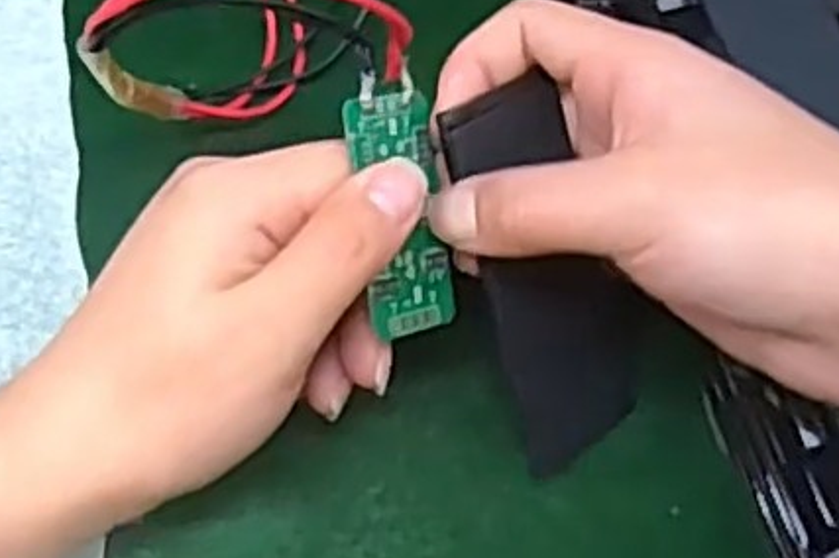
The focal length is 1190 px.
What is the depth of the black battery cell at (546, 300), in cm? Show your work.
Edge pixels: (500, 86), (598, 440)
Real size ≈ 9.4 cm
Size in the image = sqrt((598 - 500)^2 + (440 - 86)^2) = 367 px
Depth = focal length * real size / size in the image = 1190 * 9.4 / 367 = 30.5 cm
